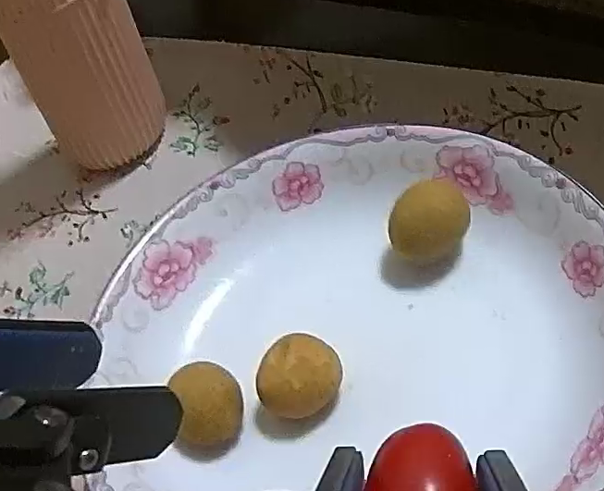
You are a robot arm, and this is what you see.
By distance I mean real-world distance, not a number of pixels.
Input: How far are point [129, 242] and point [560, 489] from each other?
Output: The distance is about 0.207 metres.
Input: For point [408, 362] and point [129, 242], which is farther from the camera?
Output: It would be point [129, 242].
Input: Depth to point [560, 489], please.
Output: It's about 0.167 metres away.
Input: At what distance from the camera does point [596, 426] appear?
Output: Roughly 0.175 metres.
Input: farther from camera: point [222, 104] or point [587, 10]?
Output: Probably point [222, 104].
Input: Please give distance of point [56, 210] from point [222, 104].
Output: They're about 0.099 metres apart.
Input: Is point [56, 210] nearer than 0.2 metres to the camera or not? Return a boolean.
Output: False
